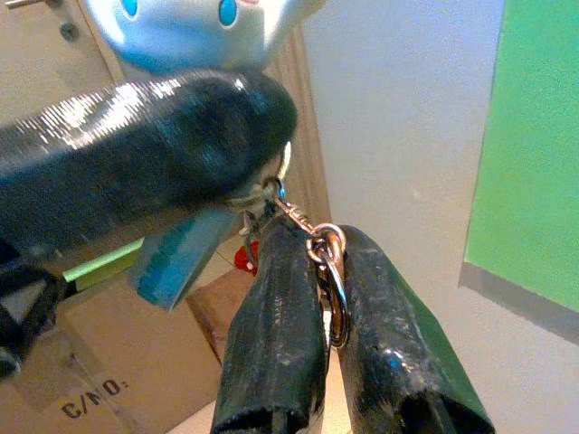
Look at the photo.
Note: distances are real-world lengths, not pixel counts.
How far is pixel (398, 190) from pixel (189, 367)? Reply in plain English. Taking depth into account, pixel (398, 190) and pixel (189, 367) are 682 mm apart.
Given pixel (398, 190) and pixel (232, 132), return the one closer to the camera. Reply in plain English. Pixel (398, 190) and pixel (232, 132) differ in depth, and the closer of them is pixel (232, 132).
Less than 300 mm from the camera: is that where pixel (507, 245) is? no
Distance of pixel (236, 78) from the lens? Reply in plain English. The distance from the camera to pixel (236, 78) comes out to 70 mm.
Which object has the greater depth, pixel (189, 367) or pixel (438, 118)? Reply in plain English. Of pixel (189, 367) and pixel (438, 118), the camera is farther from pixel (189, 367).
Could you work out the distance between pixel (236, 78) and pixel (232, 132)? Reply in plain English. Measured in 3D, the distance from pixel (236, 78) to pixel (232, 132) is 10 mm.
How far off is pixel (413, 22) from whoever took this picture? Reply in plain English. Pixel (413, 22) lies at roughly 353 mm from the camera.
